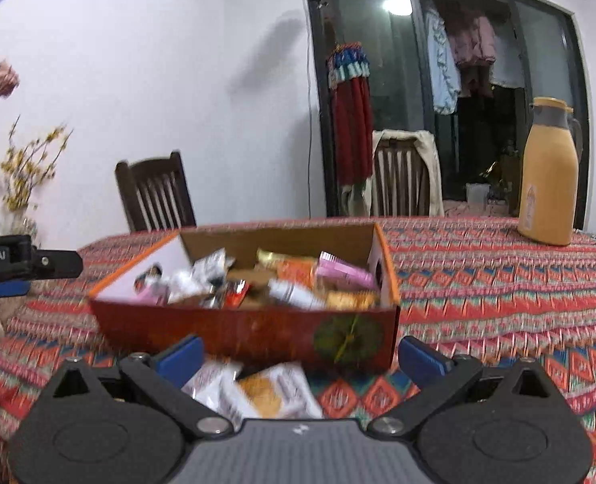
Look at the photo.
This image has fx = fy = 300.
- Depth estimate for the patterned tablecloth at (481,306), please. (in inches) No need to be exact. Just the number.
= 12
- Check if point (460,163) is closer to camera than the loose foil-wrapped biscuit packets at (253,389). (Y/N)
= N
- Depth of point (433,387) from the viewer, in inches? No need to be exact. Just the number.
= 3
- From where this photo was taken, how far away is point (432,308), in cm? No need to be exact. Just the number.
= 32
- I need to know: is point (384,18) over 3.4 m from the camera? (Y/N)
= N
